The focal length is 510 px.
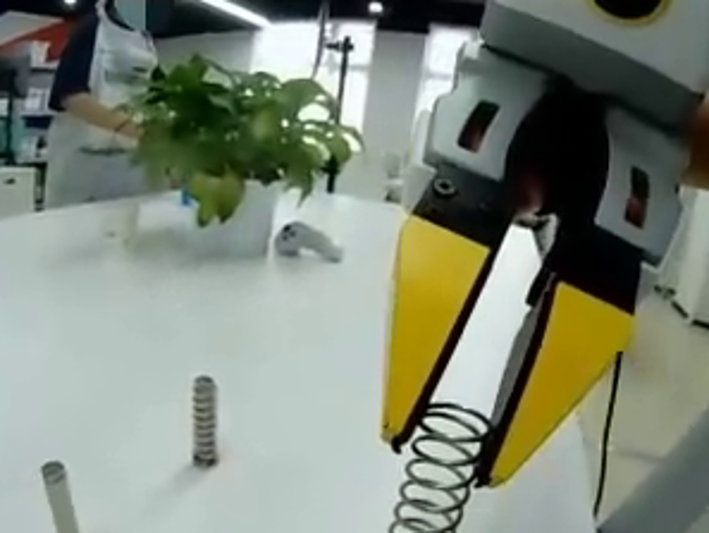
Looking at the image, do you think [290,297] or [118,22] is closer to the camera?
[290,297]

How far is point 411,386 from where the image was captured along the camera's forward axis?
93 mm

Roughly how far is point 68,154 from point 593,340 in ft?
5.074

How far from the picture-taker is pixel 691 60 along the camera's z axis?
11.9 centimetres

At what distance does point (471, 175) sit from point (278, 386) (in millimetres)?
310

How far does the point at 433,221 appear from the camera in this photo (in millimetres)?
113

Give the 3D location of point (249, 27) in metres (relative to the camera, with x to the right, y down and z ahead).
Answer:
(-1.212, -2.769, 5.291)

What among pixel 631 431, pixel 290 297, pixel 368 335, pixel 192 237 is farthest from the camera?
pixel 631 431

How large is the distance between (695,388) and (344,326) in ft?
10.007

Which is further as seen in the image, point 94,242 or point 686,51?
point 94,242

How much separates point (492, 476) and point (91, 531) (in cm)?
22.1

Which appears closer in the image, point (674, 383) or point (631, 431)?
point (631, 431)

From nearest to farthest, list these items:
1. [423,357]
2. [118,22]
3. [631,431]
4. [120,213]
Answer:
[423,357] → [120,213] → [118,22] → [631,431]

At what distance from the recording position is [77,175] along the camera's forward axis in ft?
4.351

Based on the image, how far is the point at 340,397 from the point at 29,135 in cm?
505.9

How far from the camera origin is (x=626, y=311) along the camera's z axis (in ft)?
0.335

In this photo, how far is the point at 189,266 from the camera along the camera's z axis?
2.393 feet

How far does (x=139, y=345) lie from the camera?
438mm

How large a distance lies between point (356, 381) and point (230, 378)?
10.7 centimetres

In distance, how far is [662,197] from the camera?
0.411ft

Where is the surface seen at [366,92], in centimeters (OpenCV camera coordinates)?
(11.3, -189.7, 527.0)

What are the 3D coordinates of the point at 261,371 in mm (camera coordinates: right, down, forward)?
(-80, 88, 419)

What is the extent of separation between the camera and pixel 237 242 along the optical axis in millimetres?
802
